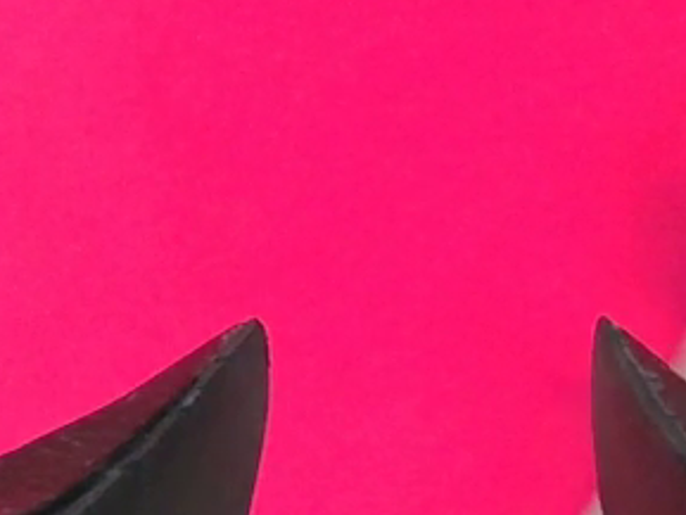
1. Tell me if the t-shirt at pixel <155, 93> is beyond 680 mm from the camera.
no
2. Point <340, 93> — depth? [millimeters] Just the number.
268
3. point <440, 404> further than 490 mm from cam
no
4. Point <454, 281>: less than 100 mm from camera?
no
5. What is the distance between the camera and point <43, 176>? [millimeters] Just the number.
285
6. The t-shirt at pixel <155, 93> from point <440, 404>, distance? [millimeters] Just the number.
124
